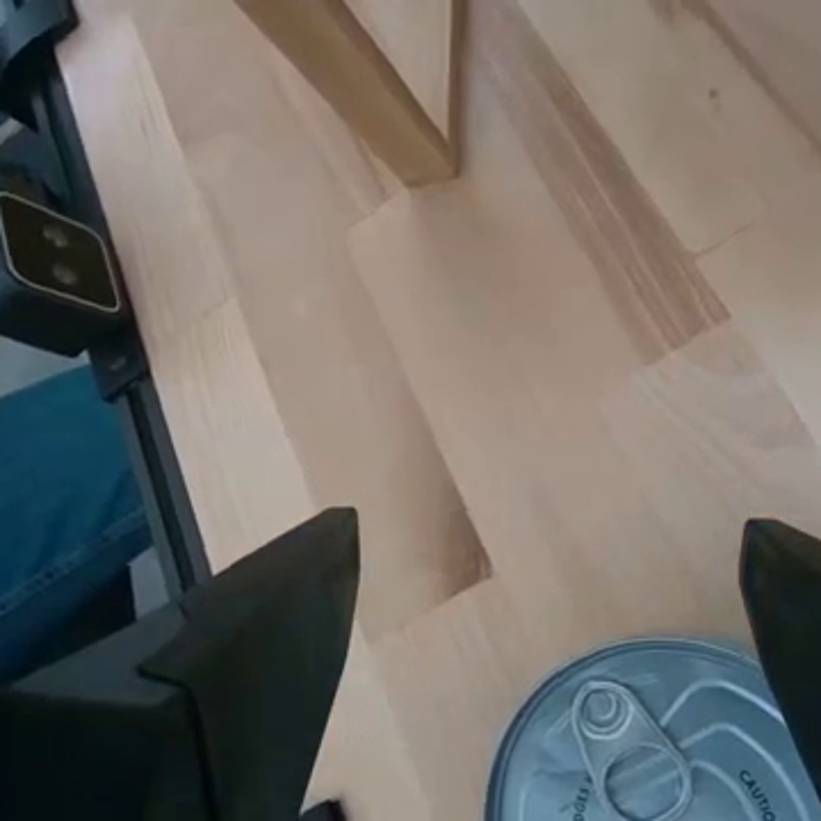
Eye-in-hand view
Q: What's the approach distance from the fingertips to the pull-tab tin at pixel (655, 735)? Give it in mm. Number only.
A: 28
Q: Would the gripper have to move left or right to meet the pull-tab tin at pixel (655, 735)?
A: right
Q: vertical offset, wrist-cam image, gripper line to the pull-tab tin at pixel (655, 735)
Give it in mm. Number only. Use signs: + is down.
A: 65
